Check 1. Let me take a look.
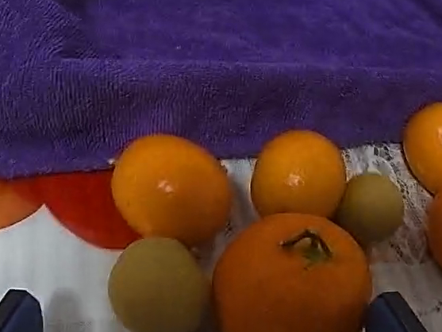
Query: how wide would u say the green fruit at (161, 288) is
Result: 2.8 cm
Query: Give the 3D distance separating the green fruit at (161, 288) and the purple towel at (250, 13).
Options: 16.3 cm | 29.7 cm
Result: 16.3 cm
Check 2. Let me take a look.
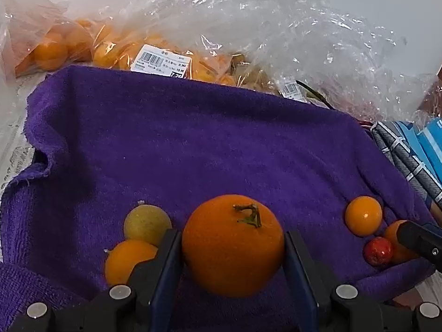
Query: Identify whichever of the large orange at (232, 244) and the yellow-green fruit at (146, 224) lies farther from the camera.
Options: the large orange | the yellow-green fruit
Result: the yellow-green fruit
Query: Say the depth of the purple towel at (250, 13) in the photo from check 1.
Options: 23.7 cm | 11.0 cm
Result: 23.7 cm
